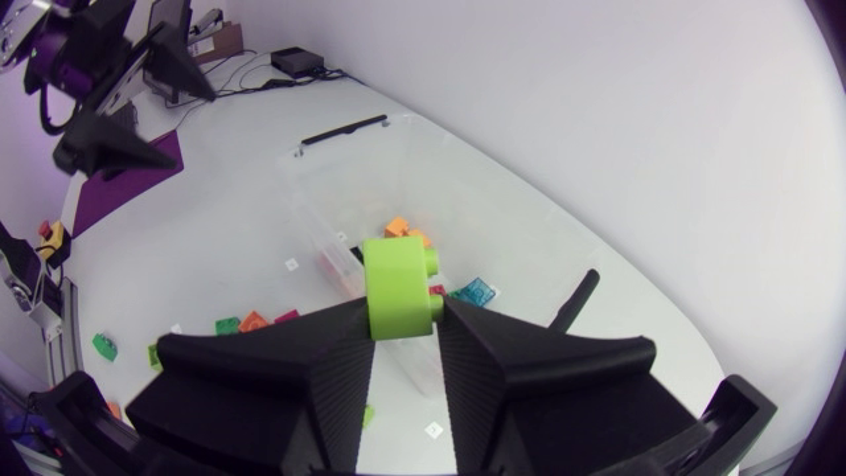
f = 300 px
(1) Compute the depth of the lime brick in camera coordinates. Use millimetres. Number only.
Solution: 92
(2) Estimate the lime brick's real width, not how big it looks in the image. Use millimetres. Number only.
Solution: 19
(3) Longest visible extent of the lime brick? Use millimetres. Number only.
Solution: 33
